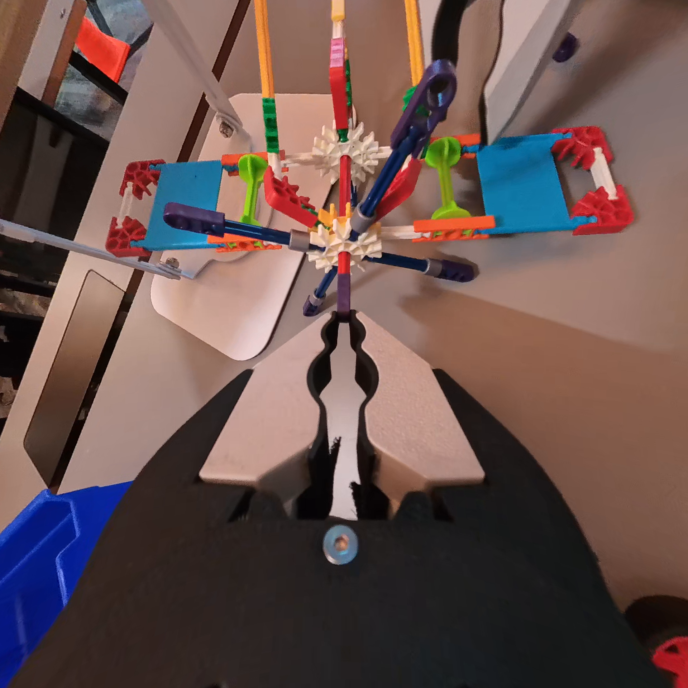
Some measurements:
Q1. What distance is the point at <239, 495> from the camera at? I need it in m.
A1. Around 0.060 metres.

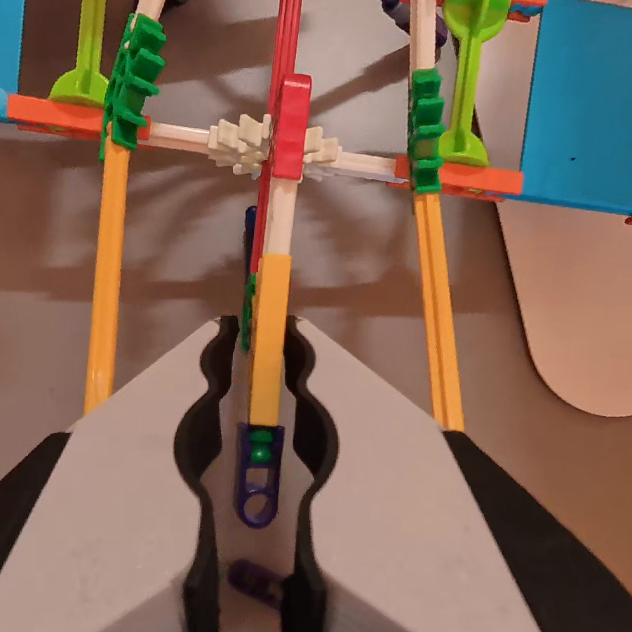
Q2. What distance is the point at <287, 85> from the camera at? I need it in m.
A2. Around 0.138 metres.

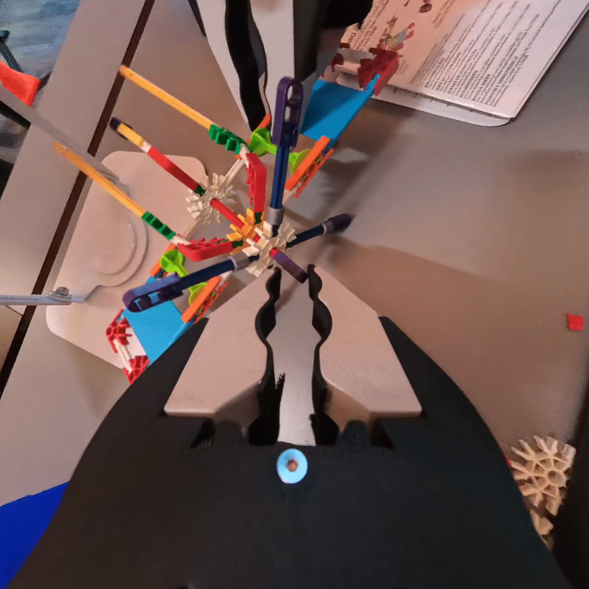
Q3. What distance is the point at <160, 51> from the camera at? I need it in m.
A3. Around 0.308 metres.

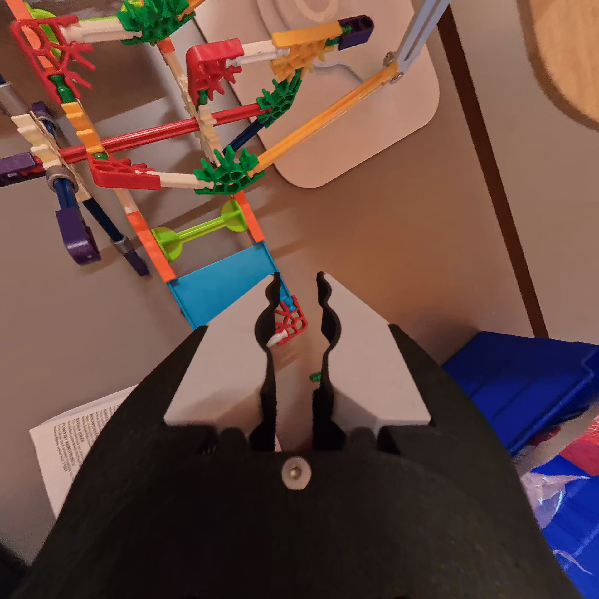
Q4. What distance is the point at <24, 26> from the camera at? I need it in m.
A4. Around 0.102 metres.

